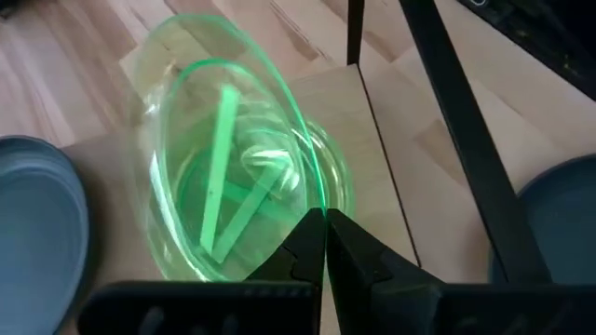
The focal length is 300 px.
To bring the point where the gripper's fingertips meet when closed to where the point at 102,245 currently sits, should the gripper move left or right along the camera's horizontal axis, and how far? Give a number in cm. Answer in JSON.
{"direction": "left", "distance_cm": 17.9}

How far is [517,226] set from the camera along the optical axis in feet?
0.269

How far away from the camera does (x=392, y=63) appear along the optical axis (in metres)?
0.303

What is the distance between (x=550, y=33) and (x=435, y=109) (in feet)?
0.404

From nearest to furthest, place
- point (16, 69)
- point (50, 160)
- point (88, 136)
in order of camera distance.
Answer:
point (50, 160)
point (88, 136)
point (16, 69)

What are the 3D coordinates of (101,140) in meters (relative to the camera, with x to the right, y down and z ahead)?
(-0.188, -0.028, 0.284)

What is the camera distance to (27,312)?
0.246 metres

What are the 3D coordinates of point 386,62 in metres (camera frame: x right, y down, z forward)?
(0.087, -0.109, 0.304)

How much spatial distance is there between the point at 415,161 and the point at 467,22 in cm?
15.6

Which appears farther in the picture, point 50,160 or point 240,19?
point 240,19

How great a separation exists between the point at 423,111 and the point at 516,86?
86 millimetres

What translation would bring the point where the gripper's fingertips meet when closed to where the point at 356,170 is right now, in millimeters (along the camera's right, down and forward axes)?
(33, -19, 124)

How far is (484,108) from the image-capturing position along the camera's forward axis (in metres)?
0.275

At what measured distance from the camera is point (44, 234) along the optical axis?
0.860 ft

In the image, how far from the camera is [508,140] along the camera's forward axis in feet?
0.867

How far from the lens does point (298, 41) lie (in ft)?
1.082

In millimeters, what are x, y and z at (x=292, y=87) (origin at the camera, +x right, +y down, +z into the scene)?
(-6, -72, 265)

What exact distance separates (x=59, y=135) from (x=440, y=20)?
1.386 feet

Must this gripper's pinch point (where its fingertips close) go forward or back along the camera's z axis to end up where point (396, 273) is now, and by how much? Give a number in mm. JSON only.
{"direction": "back", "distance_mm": 49}

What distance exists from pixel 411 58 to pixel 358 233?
0.889 ft

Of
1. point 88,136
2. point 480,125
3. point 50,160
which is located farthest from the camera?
point 88,136

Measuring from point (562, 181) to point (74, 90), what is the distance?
522 millimetres

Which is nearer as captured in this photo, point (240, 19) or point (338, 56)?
point (338, 56)

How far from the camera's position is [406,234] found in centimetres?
21.7

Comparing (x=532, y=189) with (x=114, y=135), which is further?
(x=114, y=135)

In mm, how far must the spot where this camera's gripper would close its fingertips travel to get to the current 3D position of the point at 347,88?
172

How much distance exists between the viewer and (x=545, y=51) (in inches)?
10.89
